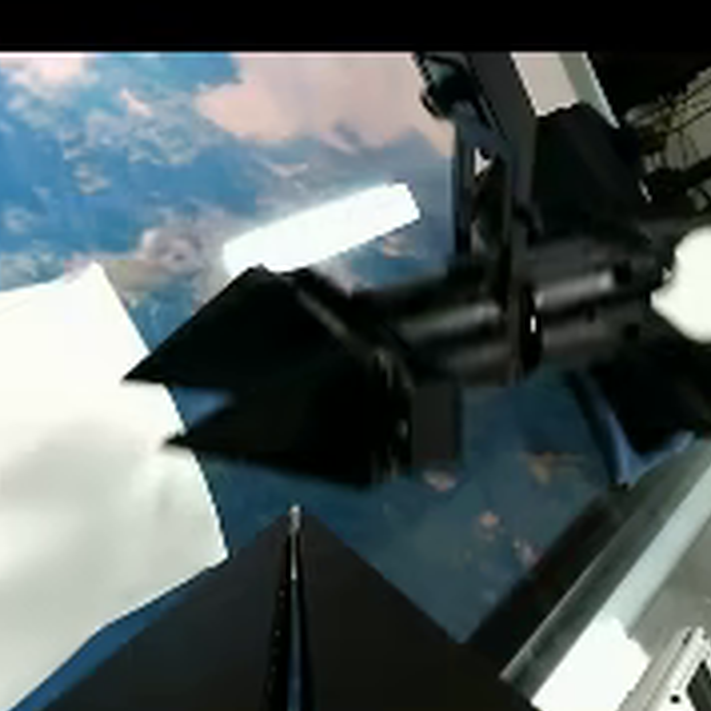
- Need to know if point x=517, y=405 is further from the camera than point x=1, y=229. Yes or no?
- Yes
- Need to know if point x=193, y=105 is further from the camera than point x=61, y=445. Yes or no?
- Yes
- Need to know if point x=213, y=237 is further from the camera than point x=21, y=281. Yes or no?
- Yes
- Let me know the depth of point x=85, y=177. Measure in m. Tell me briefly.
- The estimated depth of point x=85, y=177 from the camera is 0.597 m.
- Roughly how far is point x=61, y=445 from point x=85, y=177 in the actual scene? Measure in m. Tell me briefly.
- The actual distance between point x=61, y=445 and point x=85, y=177 is close to 0.178 m.
